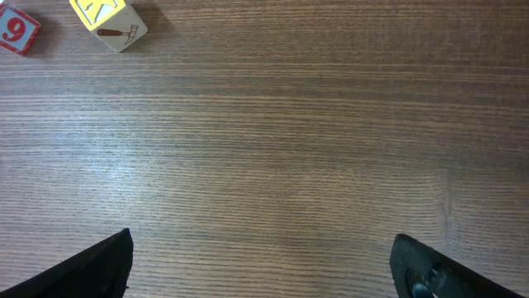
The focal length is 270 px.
Prompt: Tapping the airplane-marked cube located at (109,16) on its right side as the camera sees it: will that move the airplane-marked cube located at (109,16) away from the red-edged cube located at (19,26)?
Response: no

Prompt: Going straight to the red-edged cube located at (19,26) from the airplane-marked cube located at (109,16), does the wrist move toward the image's right or left side?
Response: left

